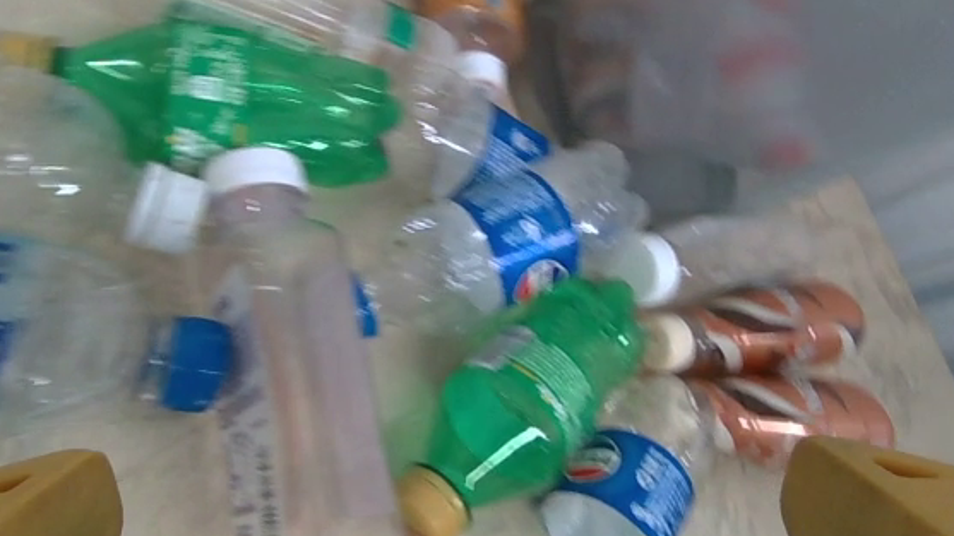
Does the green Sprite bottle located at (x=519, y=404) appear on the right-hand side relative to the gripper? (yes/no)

yes

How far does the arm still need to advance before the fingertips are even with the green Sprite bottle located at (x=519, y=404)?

roughly 13.9cm

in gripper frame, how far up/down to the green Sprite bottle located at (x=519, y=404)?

10.8cm down

